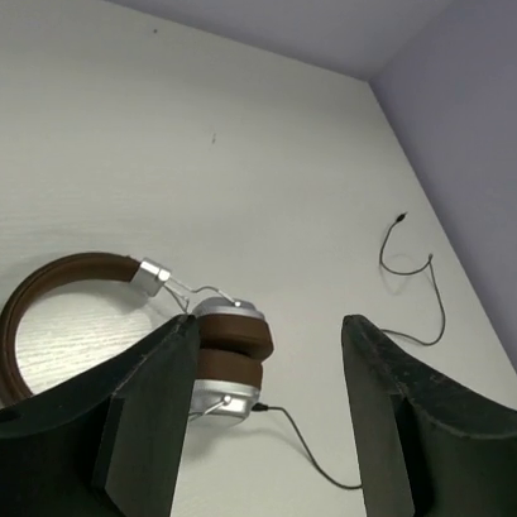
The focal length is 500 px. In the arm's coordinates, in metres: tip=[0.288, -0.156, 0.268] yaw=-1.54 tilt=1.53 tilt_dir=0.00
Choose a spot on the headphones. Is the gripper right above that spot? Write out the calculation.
Headphones: pixel (234, 330)
Going straight down, the gripper lands at: (34, 484)
Offset right in the image ≈ 0.103 m
Offset up in the image ≈ 0.117 m
Image right, in the arm's axes = (cos(yaw), sin(yaw)) = (cos(-1.54), sin(-1.54)) = (0.031, -1.000)
Image up, in the arm's axes = (-sin(yaw), cos(yaw)) = (1.000, 0.031)
Move = offset right * image right + offset up * image up = 0.103 * (0.031, -1.000) + 0.117 * (1.000, 0.031) = (0.120, -0.099) m
New position = tip + move = (0.288, -0.156) + (0.120, -0.099) = (0.408, -0.255) m
Distance to move = sqrt(0.120^2 + (-0.099)^2) = 0.156 m
Lined up (within 0.02 m)? 0.156 >= 0.02, so no
